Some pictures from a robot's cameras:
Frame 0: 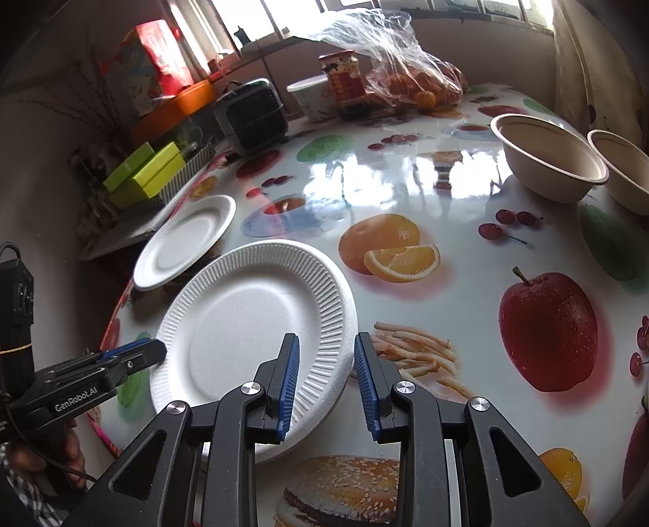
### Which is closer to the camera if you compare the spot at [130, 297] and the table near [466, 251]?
The table near [466, 251]

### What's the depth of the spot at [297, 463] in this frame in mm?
Around 113 millimeters

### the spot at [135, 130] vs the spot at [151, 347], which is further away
The spot at [135, 130]

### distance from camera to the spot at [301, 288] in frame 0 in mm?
Around 173 millimeters

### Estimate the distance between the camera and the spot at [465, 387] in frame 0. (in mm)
Around 110 millimeters

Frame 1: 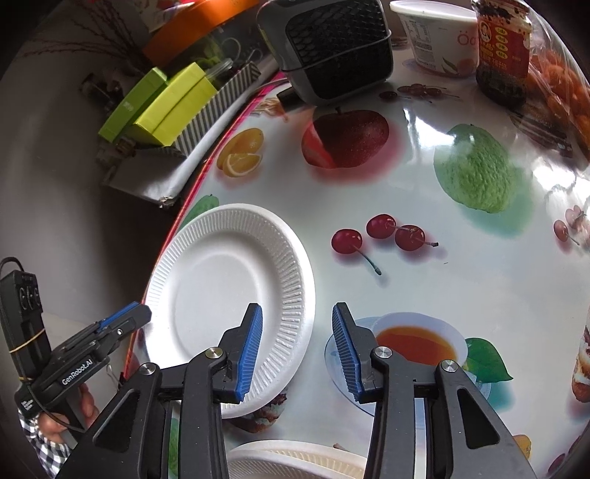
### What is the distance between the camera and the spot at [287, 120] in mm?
Around 225 millimeters

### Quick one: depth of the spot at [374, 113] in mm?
Around 178 millimeters

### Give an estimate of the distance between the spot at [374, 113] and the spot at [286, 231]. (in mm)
Around 144 millimeters

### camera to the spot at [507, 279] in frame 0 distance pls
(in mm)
Around 136 millimeters

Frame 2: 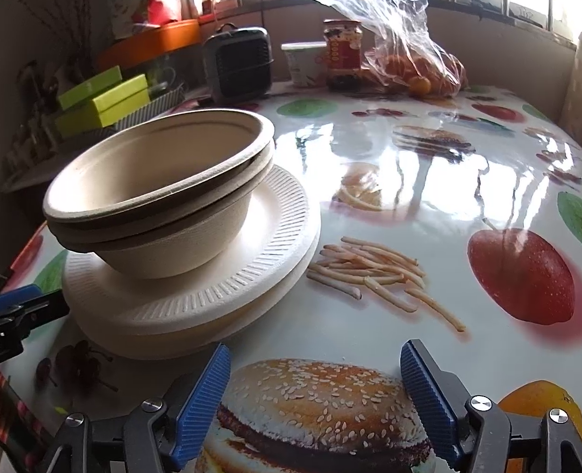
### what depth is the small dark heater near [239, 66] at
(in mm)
Around 433 millimeters

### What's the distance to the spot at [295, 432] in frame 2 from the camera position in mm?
Around 96 millimeters

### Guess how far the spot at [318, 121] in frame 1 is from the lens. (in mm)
Around 203 millimeters

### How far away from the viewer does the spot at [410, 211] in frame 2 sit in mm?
Around 190 millimeters

